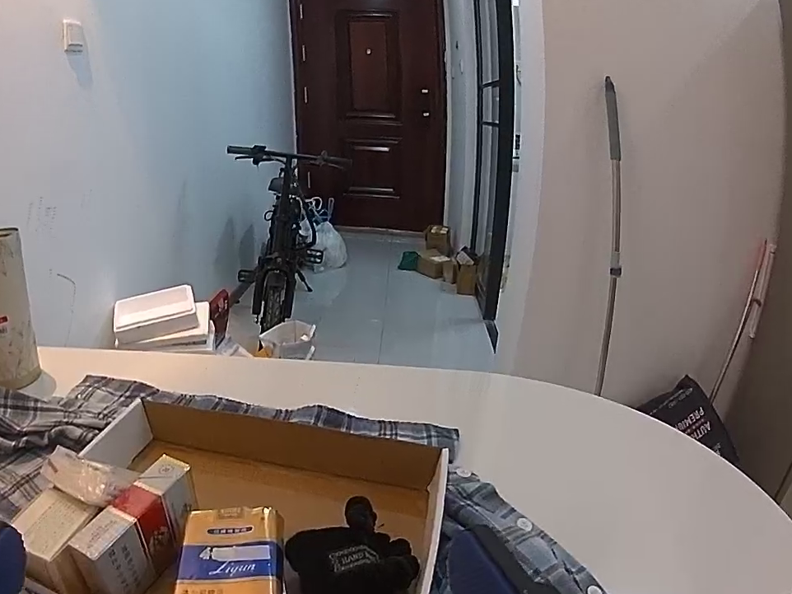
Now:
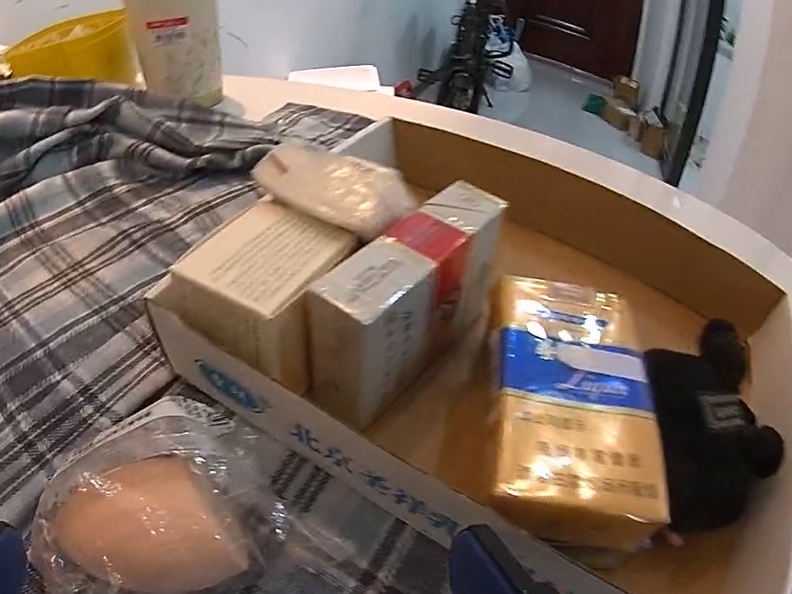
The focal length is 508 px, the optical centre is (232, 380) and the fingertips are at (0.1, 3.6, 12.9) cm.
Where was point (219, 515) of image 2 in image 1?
out of view
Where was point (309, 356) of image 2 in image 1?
[82, 577]
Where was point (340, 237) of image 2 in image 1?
[87, 509]
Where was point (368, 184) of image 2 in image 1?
[98, 477]
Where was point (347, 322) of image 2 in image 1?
[87, 559]
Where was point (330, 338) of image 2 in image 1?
[85, 567]
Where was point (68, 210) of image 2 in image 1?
out of view
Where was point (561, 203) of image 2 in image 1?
[259, 440]
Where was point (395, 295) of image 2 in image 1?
[111, 542]
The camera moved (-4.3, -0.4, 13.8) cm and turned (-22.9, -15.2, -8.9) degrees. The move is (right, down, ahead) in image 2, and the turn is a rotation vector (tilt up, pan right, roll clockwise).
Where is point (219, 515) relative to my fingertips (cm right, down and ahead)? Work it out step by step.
Same point in image 1: out of view, so can't triangulate
Estimated depth: about 12.6 cm
Right of the camera = (x - centre x) * depth / focal length = (219 - 232) * 12.6 / 508 = -0.3 cm
Down from the camera = (y - centre y) * depth / focal length = (515 - 380) * 12.6 / 508 = 3.3 cm
From the fingertips = (right, down, depth) - fingertips = (-0.3, 3.3, 12.6) - (0.1, 3.6, 12.9) = (-0.4, -0.3, -0.3) cm
Between the fingers? yes
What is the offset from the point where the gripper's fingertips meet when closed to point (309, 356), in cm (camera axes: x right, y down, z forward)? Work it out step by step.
Same point in image 1: (82, 577)
Lens distortion: too large to triangulate
Estimated depth: about 16.4 cm
Right of the camera = (x - centre x) * depth / focal length = (309 - 232) * 16.4 / 508 = 2.5 cm
Down from the camera = (y - centre y) * depth / focal length = (356 - 380) * 16.4 / 508 = -0.8 cm
From the fingertips = (right, down, depth) - fingertips = (2.5, -0.8, 16.4) - (0.1, 3.6, 12.9) = (2.4, -4.4, 3.5) cm
Between the fingers? no
